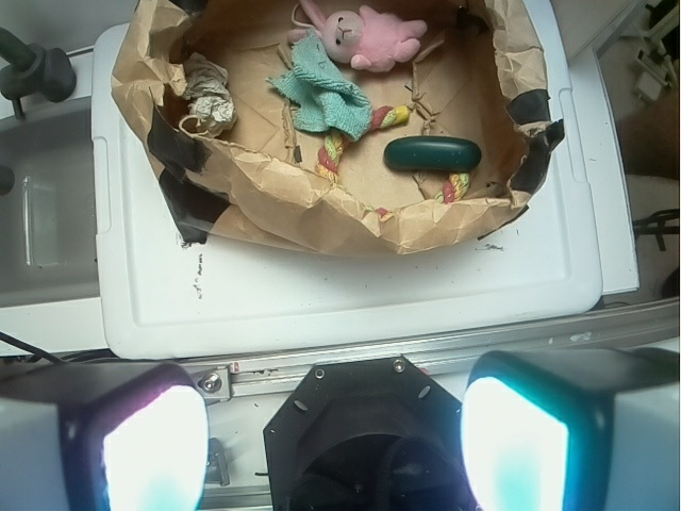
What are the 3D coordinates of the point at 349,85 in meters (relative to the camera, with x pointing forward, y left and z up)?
(0.277, -0.021, 0.140)

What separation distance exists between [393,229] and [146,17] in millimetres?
197

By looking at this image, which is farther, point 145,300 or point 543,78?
point 145,300

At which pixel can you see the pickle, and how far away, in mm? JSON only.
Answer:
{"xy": [432, 152], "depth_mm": 275}

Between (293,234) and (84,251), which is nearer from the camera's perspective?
(293,234)

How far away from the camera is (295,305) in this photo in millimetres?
301

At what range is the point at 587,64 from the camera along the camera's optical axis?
30.2 centimetres

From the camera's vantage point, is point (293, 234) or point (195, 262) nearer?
point (293, 234)

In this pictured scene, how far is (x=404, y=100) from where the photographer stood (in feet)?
0.984

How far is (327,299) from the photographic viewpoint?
0.302m

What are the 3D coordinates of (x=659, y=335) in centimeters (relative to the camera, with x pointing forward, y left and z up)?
(29.5, -31.3, -7.0)

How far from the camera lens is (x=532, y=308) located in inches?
11.68

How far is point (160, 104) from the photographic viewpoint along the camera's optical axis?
190 millimetres

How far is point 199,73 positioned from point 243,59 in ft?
0.168

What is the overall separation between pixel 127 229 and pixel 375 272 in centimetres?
22.3

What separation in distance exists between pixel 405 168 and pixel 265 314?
0.171 meters

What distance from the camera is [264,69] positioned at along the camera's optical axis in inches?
12.17

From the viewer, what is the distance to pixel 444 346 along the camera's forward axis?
0.978 ft
